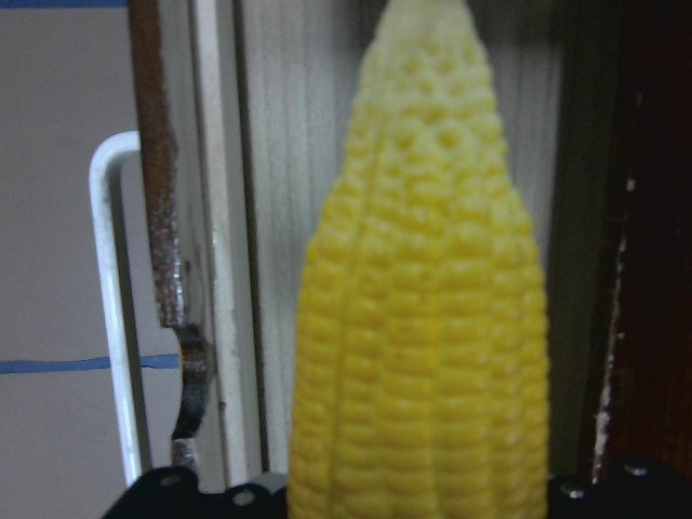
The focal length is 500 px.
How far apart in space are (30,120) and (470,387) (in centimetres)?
34.2

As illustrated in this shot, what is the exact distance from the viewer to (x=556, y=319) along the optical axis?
225mm

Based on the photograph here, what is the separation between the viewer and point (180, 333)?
179 mm

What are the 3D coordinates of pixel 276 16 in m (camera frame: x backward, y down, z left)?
(-0.207, -0.101, 0.030)

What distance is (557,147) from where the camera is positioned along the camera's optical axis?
22.7 centimetres

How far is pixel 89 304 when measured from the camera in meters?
0.348

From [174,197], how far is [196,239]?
22mm

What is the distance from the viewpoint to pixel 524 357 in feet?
0.320

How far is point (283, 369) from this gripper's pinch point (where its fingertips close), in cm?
9.5

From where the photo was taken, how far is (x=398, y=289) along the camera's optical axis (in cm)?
9.1

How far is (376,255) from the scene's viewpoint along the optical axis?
0.304 ft

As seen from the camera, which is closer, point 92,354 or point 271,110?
point 271,110

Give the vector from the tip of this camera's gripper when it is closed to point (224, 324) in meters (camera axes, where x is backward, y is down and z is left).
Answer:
(-0.034, -0.033, 0.061)

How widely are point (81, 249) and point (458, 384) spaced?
1.057 feet

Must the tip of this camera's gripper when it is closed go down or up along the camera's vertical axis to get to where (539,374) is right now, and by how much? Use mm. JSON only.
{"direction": "up", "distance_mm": 35}

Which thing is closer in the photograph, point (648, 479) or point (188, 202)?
point (648, 479)

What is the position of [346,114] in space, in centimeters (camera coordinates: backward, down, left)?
(-21.8, -6.4, 0.1)

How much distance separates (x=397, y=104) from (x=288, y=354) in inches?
6.72

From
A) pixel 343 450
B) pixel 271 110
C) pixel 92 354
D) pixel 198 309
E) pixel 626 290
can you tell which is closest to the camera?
pixel 343 450

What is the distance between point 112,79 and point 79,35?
0.032 metres

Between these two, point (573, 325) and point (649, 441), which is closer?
point (649, 441)

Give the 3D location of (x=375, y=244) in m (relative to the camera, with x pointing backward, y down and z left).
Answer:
(-0.093, -0.003, -0.005)

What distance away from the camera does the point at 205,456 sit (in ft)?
0.595

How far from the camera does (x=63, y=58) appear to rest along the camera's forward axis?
0.316 metres

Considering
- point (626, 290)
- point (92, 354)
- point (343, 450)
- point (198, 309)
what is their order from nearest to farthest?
point (343, 450) → point (626, 290) → point (198, 309) → point (92, 354)

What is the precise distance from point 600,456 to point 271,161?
16.8cm

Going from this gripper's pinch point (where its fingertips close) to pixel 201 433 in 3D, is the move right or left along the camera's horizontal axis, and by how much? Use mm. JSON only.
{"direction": "left", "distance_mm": 65}
